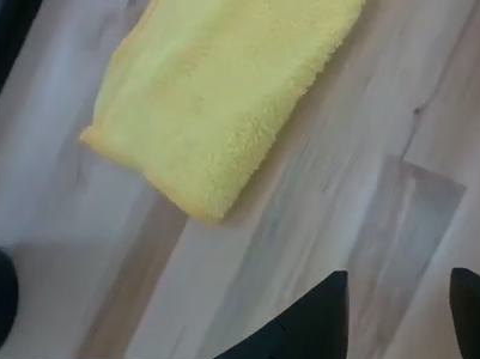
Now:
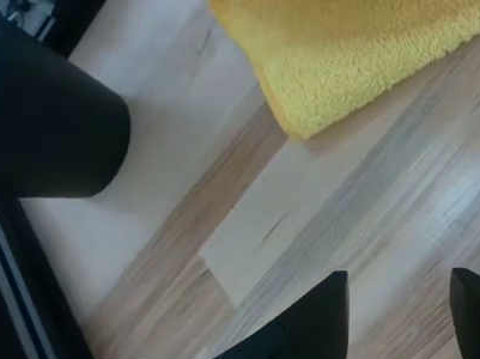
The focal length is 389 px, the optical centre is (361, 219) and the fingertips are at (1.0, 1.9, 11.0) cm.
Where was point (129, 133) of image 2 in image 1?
[17, 283]
